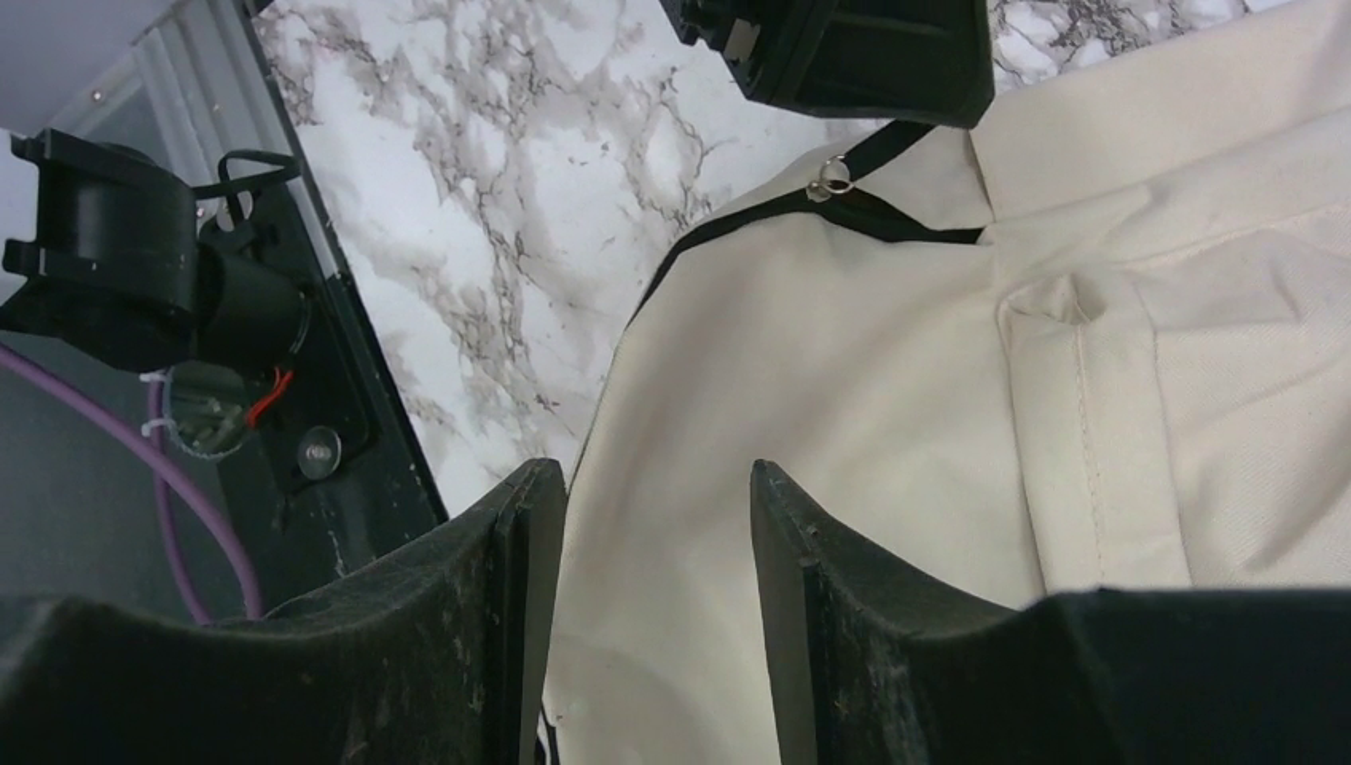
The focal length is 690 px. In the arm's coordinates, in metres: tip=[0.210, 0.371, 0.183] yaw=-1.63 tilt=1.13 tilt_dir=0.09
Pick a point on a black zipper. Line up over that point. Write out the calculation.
Black zipper: pixel (832, 198)
Going straight down, the gripper lands at: (734, 497)
Error right in the picture ≈ 0.035 m
Error up in the picture ≈ 0.099 m
Picture right, in the arm's axes = (cos(yaw), sin(yaw)) = (cos(-1.63), sin(-1.63)) = (-0.059, -0.998)
Picture up, in the arm's axes = (-sin(yaw), cos(yaw)) = (0.998, -0.059)
Move = error right × picture right + error up × picture up = 0.035 × (-0.059, -0.998) + 0.099 × (0.998, -0.059) = (0.097, -0.041) m
Target = tip + move = (0.210, 0.371) + (0.097, -0.041) = (0.307, 0.330) m
Distance to move = √(0.097² + (-0.041)²) = 0.105 m
Already lined up (within 0.02 m)? 0.105 ≥ 0.02, so no
